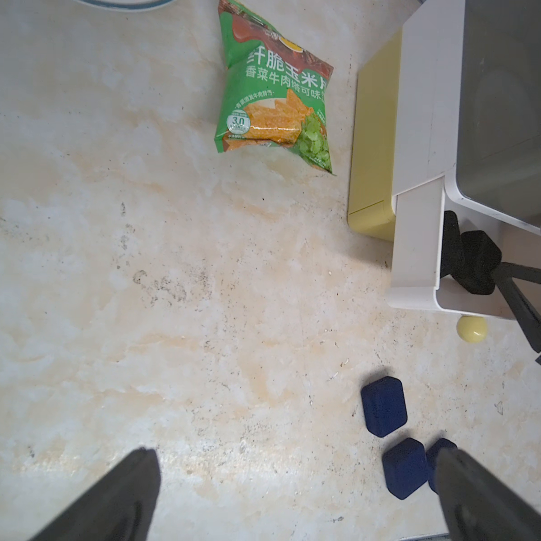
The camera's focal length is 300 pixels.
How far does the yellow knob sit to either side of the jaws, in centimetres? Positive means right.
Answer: 18.8
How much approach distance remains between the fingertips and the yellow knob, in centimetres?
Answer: 19.6
